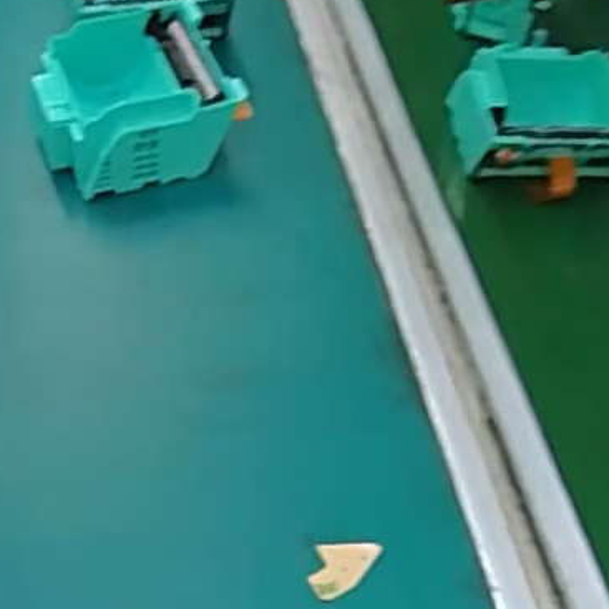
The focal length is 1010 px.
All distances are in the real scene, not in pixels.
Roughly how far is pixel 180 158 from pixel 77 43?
8.2cm

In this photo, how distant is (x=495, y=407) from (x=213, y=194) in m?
0.153

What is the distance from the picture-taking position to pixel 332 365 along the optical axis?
14.97 inches

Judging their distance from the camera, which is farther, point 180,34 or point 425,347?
point 180,34

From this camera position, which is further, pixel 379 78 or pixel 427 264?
pixel 379 78

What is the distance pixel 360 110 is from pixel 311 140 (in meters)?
0.029

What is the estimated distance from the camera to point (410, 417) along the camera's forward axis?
0.374 meters

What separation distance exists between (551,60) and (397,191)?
0.350ft

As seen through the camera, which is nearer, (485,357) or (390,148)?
(485,357)

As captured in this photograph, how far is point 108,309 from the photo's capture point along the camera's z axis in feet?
1.334

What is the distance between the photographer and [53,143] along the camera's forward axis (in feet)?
1.405

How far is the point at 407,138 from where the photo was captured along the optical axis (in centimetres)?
46.0

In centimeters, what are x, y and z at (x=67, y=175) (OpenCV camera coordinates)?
(-10.2, -5.5, 43.1)

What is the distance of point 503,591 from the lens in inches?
13.10

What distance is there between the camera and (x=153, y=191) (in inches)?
17.13

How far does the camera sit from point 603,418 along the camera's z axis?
1.397 feet

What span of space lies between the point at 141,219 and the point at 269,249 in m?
0.059

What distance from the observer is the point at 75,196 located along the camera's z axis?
43.4 centimetres

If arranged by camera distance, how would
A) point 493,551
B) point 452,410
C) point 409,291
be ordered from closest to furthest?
point 493,551
point 452,410
point 409,291

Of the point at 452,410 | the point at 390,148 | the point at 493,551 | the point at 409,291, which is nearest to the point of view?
the point at 493,551

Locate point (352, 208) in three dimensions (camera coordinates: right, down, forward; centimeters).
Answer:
(2.1, -4.2, 44.1)

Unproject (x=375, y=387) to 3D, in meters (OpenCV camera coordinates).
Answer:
(0.026, 0.031, 0.379)

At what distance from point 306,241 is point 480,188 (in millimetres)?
96
